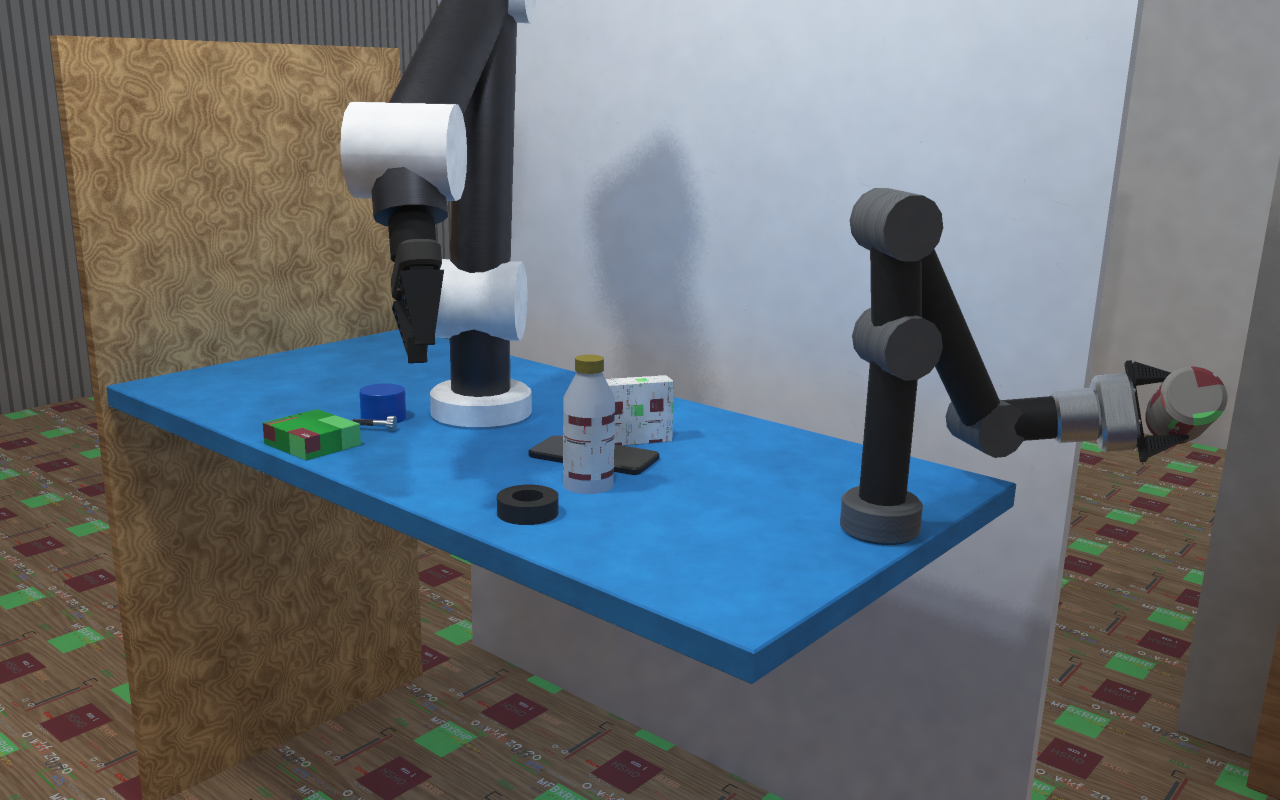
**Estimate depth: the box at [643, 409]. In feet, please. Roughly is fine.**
4 ft.

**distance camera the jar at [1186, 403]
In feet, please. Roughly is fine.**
4 ft.

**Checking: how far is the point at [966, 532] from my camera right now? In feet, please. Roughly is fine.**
4 ft.

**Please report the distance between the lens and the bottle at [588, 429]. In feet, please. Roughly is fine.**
4 ft.

